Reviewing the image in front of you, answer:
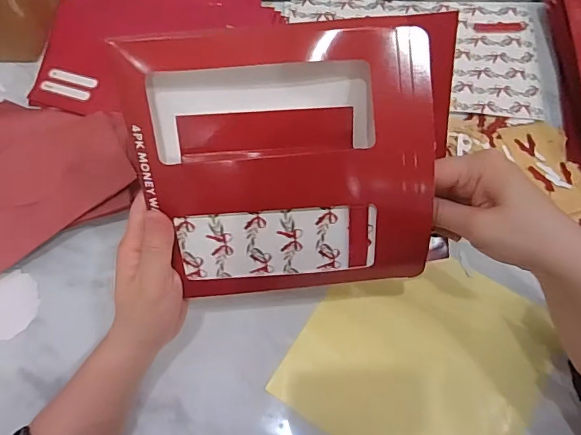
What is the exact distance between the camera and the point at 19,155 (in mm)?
476

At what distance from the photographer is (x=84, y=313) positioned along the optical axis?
1.472 ft

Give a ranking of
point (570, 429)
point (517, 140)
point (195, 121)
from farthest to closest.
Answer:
point (517, 140), point (570, 429), point (195, 121)

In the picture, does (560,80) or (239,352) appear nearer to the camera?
(239,352)

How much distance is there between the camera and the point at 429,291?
1.473 ft

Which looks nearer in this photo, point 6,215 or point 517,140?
point 6,215

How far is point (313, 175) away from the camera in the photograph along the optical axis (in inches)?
13.20

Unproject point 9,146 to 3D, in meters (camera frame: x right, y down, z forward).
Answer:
(-0.301, -0.076, 0.480)

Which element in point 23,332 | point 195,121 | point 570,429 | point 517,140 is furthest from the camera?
point 517,140

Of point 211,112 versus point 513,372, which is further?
point 513,372

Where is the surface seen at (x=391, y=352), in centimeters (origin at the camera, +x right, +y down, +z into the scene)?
(10.0, 13.3, 43.7)

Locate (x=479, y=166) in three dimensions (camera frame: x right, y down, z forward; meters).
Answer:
(0.130, -0.035, 0.304)

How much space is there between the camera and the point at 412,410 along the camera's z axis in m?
0.417

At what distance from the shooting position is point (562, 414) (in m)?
0.401

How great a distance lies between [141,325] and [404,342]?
0.250m

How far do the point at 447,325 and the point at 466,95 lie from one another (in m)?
0.280

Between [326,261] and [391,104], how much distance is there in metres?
0.125

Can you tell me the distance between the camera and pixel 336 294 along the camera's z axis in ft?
1.452

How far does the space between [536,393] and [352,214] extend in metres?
0.264

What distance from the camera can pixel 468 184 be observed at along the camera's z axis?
309mm

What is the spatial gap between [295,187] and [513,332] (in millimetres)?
269

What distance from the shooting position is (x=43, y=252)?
0.463 meters

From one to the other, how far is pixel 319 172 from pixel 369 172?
0.123 feet
